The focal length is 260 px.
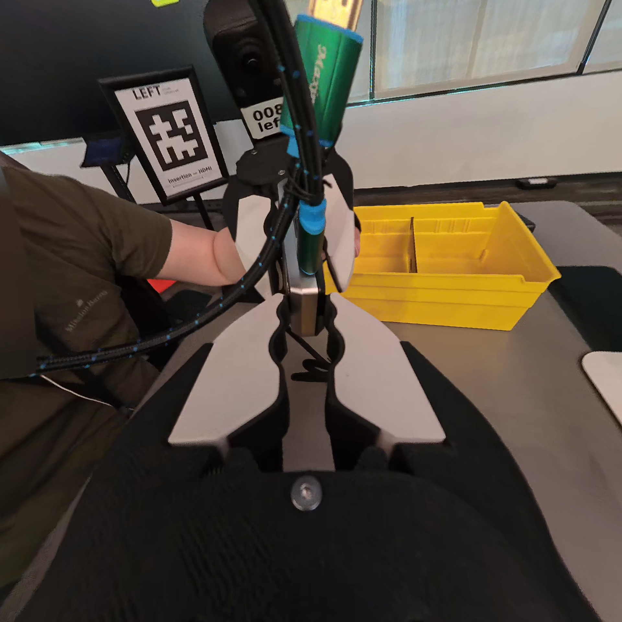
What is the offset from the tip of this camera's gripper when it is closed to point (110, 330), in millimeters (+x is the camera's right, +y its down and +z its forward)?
(-301, 37, 248)

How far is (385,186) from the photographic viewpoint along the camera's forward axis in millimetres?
2690

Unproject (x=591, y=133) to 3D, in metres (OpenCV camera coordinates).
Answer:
(2.330, -1.473, 2.171)

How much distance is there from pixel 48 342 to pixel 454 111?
2993mm

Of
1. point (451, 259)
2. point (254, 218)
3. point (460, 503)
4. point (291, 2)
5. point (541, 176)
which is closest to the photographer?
point (460, 503)

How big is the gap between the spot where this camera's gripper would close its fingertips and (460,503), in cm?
10.9

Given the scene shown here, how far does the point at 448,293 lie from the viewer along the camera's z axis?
33.6 centimetres

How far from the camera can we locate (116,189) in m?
1.688

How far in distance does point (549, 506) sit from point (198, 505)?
1.049 ft

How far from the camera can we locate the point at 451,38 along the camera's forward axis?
6.504ft

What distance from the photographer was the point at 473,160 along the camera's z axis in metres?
2.422

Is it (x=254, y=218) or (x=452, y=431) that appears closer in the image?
(x=452, y=431)

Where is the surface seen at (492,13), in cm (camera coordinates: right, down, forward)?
(130.1, -213.6, 187.3)

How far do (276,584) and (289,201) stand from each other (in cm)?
9.9

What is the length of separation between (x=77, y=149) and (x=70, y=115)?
5.417 ft

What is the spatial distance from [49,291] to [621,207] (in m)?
3.191

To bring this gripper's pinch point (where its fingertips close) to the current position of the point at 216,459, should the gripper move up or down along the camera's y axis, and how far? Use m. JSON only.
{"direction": "down", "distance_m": 0.042}

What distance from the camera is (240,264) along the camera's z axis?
43.7 cm

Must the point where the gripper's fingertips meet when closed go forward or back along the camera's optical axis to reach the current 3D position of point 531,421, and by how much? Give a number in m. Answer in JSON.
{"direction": "forward", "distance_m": 0.134}

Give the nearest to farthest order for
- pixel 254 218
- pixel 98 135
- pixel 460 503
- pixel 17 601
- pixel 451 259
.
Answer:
pixel 460 503, pixel 254 218, pixel 17 601, pixel 451 259, pixel 98 135

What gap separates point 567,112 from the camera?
2.111 metres

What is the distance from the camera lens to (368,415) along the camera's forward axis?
0.226ft

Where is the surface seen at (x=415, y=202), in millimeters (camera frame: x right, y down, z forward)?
(990, -1021, 2465)

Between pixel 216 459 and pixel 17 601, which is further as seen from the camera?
pixel 17 601

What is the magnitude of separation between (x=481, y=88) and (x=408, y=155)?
0.661 meters

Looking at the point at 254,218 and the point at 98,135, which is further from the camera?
the point at 98,135

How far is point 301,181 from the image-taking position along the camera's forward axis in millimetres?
89
